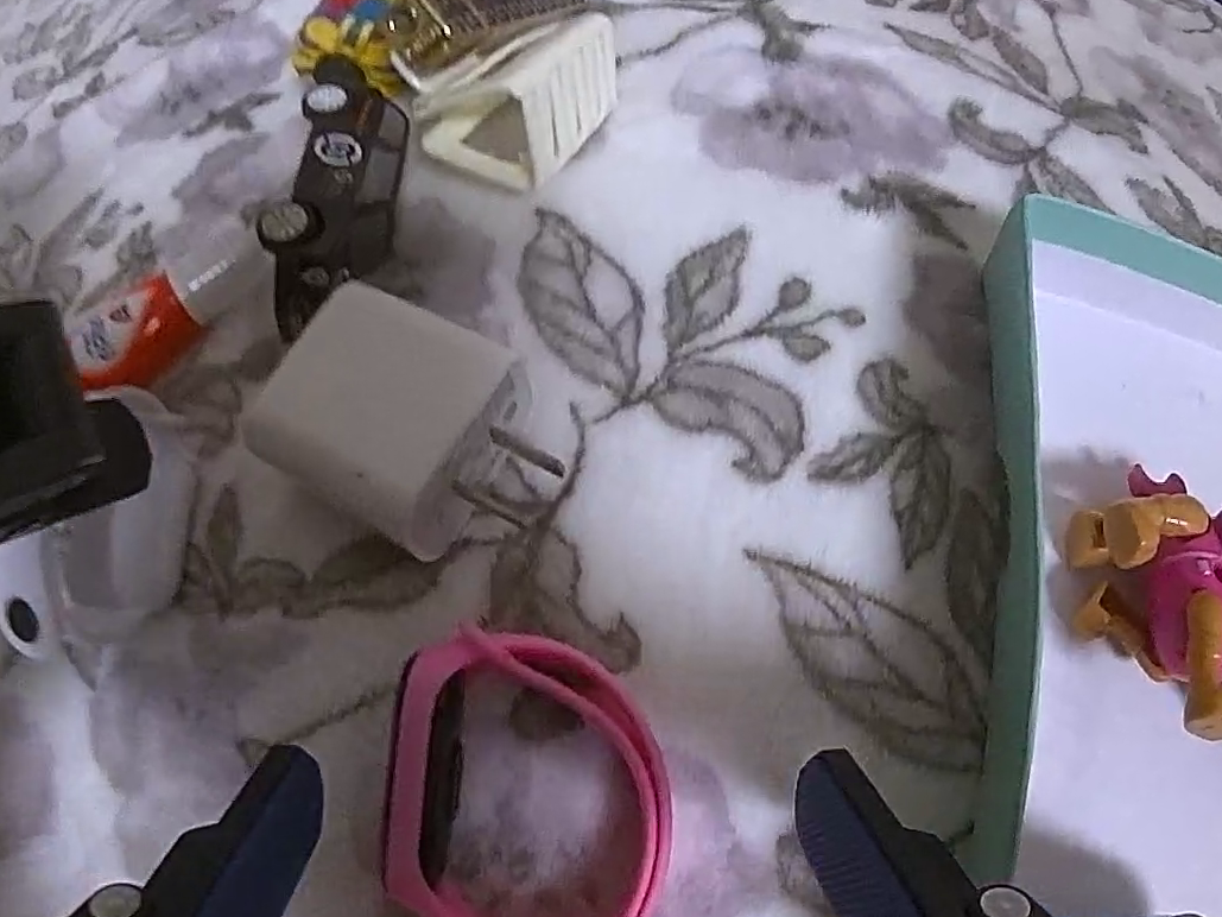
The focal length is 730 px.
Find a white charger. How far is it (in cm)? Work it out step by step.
Location: (391, 408)
Endpoints: (357, 517), (474, 333)
Apparent span = sqrt((474 - 357)**2 + (517 - 333)**2) = 218 px
Physical span ~ 3.9 cm
Depth = focal length * physical span / apparent span = 730 * 3.9 / 218 = 13.1 cm
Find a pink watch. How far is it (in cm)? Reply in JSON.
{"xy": [423, 766], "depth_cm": 11.6}
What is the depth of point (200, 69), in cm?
20.1
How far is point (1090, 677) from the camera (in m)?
0.116
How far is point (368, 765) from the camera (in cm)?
13.4
